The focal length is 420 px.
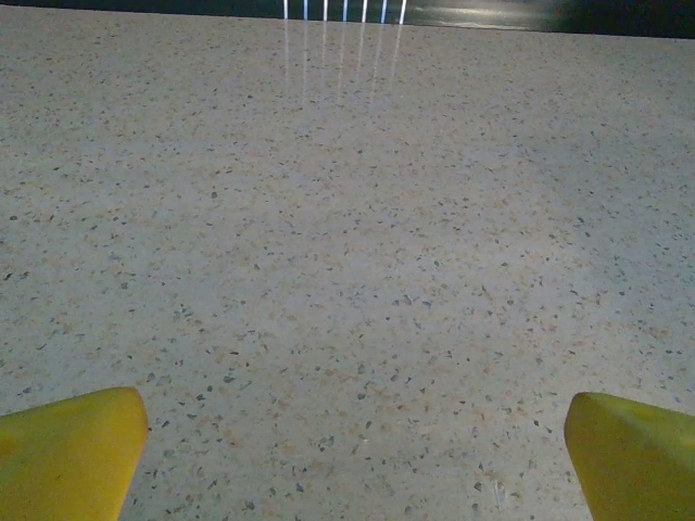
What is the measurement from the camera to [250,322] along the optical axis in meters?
0.185

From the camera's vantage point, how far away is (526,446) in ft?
0.525

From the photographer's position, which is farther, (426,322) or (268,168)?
(268,168)

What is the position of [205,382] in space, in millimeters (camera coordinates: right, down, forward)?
(-56, 49, 166)

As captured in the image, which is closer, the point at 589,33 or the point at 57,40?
the point at 57,40

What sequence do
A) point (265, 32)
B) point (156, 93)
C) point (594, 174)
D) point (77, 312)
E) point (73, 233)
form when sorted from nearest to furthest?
point (77, 312), point (73, 233), point (594, 174), point (156, 93), point (265, 32)

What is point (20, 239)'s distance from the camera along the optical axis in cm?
20.5

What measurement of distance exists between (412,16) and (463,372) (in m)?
0.363

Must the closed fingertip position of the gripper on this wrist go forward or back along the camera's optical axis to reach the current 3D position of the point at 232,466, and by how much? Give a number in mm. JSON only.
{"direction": "forward", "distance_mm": 55}

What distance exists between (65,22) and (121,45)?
0.065 m

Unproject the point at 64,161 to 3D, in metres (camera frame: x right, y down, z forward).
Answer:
(-0.165, -0.057, 0.244)

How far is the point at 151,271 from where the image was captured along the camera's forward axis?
0.652 ft

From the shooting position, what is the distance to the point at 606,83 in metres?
0.362

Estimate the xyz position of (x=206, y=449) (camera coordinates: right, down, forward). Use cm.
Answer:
(-5.0, 6.8, 15.1)

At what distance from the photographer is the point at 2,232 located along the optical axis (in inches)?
8.12

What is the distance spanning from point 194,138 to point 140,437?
8.48 inches

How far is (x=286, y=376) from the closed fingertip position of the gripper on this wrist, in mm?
83

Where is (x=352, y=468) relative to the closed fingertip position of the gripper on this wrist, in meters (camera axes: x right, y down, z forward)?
(0.001, 0.040, 0.058)

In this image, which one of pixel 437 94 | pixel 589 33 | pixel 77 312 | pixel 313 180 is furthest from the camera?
pixel 589 33

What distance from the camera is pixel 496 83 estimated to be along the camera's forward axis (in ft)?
1.134

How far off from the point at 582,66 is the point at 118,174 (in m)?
0.391

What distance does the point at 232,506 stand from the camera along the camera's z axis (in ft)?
0.460

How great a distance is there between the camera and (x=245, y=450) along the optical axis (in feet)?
0.497

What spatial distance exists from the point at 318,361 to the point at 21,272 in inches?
5.66

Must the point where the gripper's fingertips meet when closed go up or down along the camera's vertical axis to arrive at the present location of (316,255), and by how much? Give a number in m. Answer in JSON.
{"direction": "up", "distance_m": 0.036}

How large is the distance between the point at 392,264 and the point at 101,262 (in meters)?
0.140
